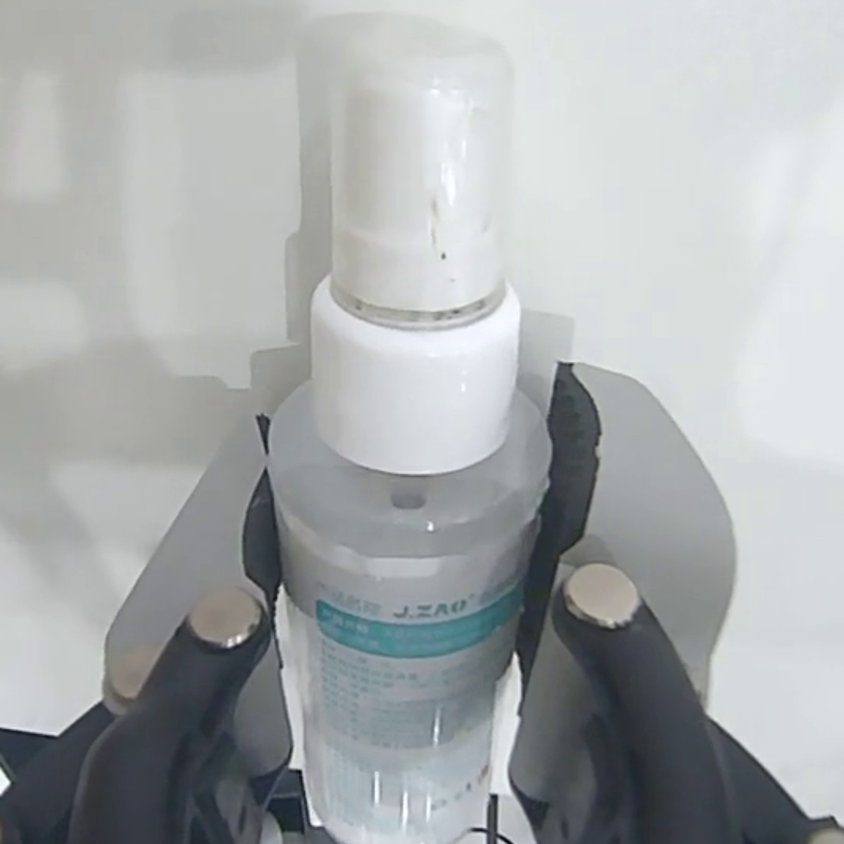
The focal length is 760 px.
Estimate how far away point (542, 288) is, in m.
0.111
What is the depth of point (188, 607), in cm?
9.2
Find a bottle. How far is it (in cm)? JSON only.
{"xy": [411, 454], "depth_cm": 9.1}
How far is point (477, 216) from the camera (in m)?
0.080
